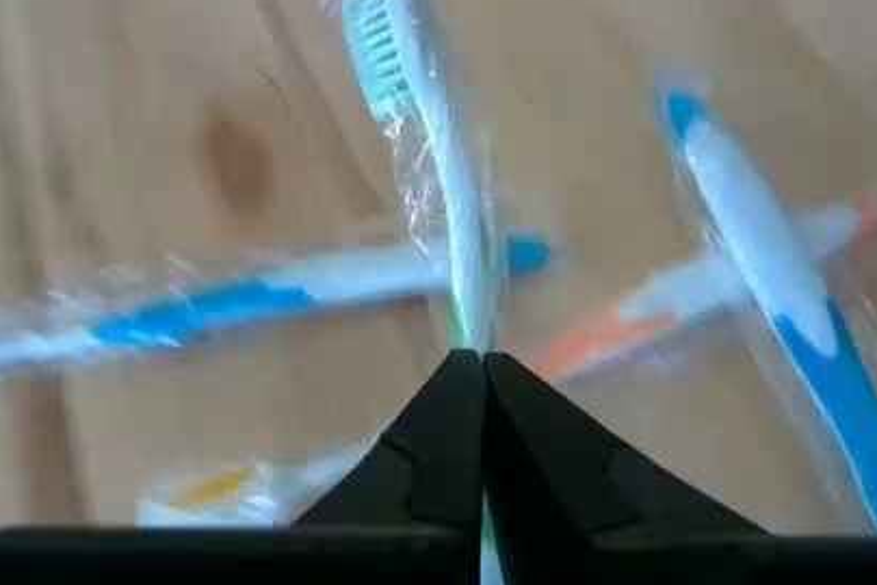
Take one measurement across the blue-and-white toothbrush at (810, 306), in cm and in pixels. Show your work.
Actual size ~ 1.5 cm
Endpoints: (772, 327), (831, 295)
Size in pixels = sqrt((831 - 772)**2 + (327 - 295)**2) = 67 px
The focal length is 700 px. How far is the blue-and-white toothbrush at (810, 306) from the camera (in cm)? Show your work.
Distance = focal length * actual size / size in pixels = 700 * 1.5 / 67 = 15.7 cm
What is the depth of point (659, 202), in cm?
18.0
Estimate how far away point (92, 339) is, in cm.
19.1
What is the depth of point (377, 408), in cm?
17.1
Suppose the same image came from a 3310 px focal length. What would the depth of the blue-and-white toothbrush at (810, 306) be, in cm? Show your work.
Distance = focal length * actual size / size in pixels = 3310 * 1.5 / 67 = 74.1 cm
